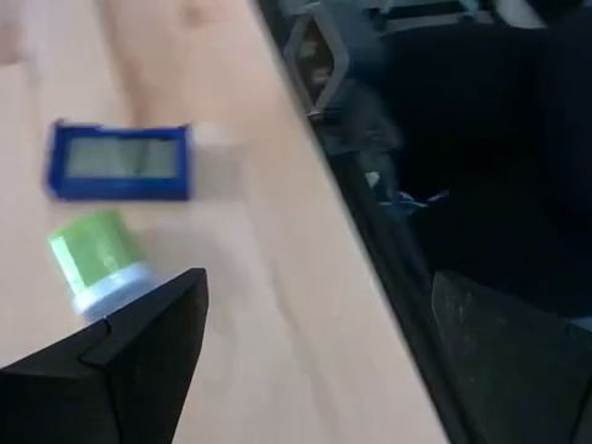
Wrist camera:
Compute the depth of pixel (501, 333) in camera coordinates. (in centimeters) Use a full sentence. Pixel (501, 333) is at a depth of 8 cm.
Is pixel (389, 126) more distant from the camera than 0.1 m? yes
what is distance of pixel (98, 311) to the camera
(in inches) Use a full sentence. The camera is separated from pixel (98, 311) by 6 in.
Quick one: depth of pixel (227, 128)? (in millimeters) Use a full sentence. The distance between the lens and pixel (227, 128) is 218 mm.
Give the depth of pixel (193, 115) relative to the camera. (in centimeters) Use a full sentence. Along the camera's viewing axis, pixel (193, 115) is 22 cm out.
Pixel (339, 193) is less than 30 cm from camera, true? yes
